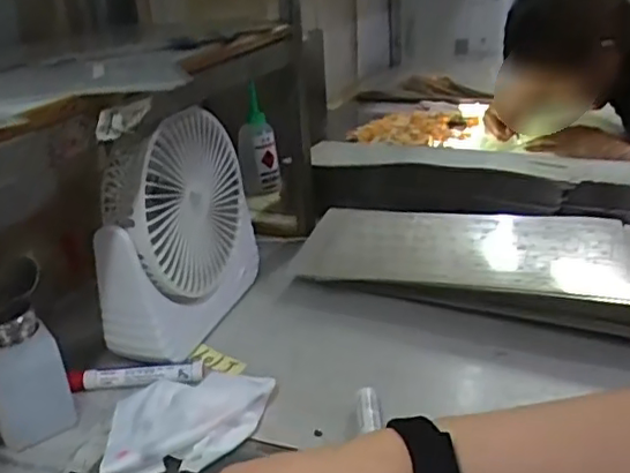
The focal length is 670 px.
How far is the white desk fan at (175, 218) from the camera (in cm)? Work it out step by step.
Endpoints: (161, 120), (188, 356)
Physical span ≈ 21.4 cm
Apparent span = sqrt((188 - 161)^2 + (356 - 120)^2) = 238 px
Depth = focal length * physical span / apparent span = 670 * 21.4 / 238 = 60.2 cm
